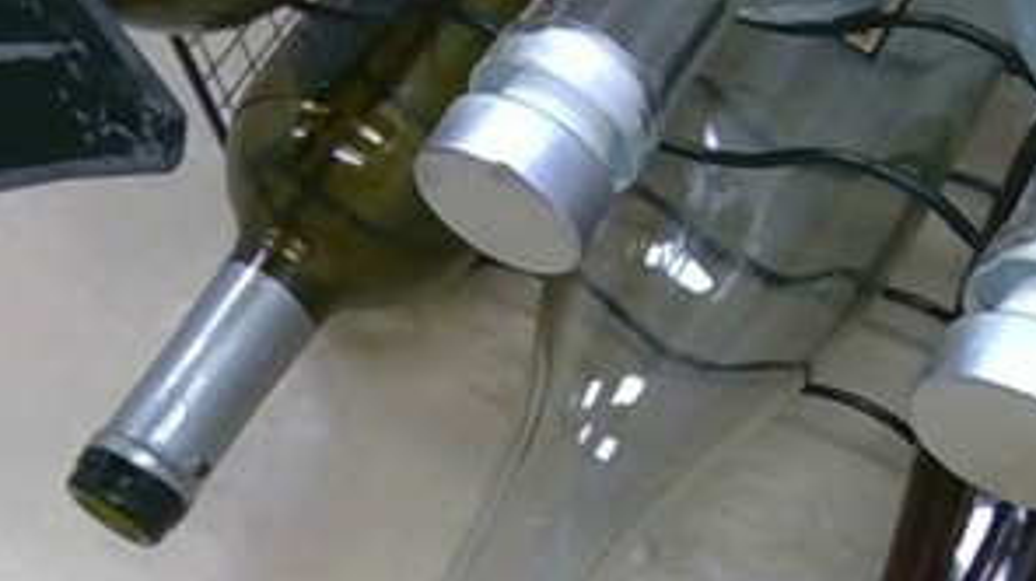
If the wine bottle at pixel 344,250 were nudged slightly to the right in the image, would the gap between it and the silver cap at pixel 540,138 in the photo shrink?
yes
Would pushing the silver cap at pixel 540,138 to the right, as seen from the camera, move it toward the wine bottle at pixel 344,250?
no
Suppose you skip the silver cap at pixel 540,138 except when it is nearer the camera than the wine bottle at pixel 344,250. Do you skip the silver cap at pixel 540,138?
no
